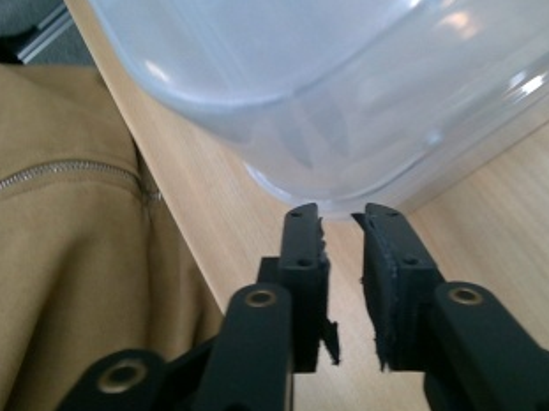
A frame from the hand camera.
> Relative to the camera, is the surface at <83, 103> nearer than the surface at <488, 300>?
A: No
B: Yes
A
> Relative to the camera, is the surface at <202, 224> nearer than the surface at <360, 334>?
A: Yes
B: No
B
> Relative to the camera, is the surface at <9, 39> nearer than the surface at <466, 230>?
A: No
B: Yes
A
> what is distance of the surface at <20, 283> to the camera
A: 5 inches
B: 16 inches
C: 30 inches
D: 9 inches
D
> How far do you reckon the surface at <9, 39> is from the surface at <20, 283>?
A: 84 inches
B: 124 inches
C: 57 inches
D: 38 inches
C
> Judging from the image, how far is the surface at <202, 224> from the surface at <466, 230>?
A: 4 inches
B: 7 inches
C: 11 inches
B
